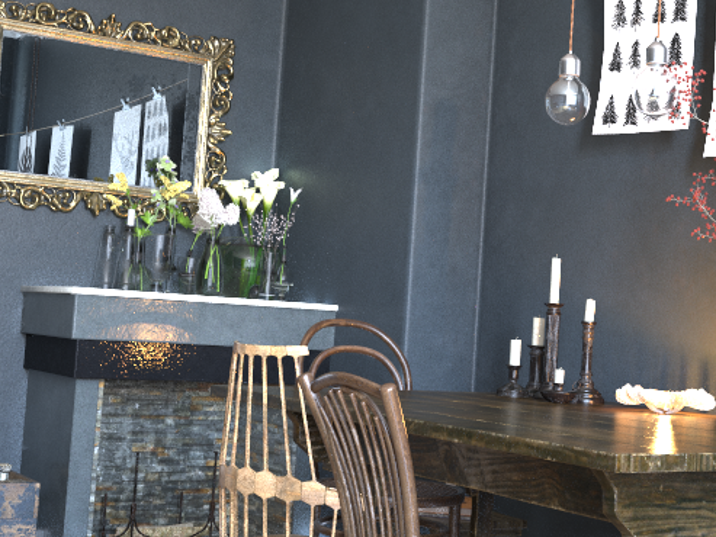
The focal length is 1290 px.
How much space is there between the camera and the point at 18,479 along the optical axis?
4350mm

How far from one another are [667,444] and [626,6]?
194cm

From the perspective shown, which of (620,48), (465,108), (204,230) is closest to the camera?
(620,48)

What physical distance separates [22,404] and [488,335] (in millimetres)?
1753

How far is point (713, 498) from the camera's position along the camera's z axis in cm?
240

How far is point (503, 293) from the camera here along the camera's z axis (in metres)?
4.44

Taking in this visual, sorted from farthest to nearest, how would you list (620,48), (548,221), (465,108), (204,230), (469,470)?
(204,230) > (465,108) > (548,221) > (620,48) > (469,470)

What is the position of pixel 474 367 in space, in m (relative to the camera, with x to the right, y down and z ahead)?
(0.41, 0.35, 4.55)

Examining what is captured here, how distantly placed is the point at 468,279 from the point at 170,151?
137cm

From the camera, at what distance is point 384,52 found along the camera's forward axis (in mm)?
4683

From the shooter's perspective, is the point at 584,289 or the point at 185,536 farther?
the point at 185,536

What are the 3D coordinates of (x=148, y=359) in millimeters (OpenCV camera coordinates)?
(-714, 310, 4499)

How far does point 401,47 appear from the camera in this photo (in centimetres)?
458

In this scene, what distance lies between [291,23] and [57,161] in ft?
3.74

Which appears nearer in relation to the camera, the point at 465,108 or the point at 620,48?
the point at 620,48

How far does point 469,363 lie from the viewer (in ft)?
14.9

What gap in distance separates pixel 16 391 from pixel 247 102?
4.81 feet

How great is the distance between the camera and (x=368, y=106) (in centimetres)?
476

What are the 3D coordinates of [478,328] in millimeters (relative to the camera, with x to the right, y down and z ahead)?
(428, 214, 4553)

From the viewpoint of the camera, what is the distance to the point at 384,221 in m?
4.59

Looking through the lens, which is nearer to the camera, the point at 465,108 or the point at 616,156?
the point at 616,156

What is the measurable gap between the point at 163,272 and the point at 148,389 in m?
0.49

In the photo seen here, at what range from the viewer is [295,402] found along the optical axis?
301 cm
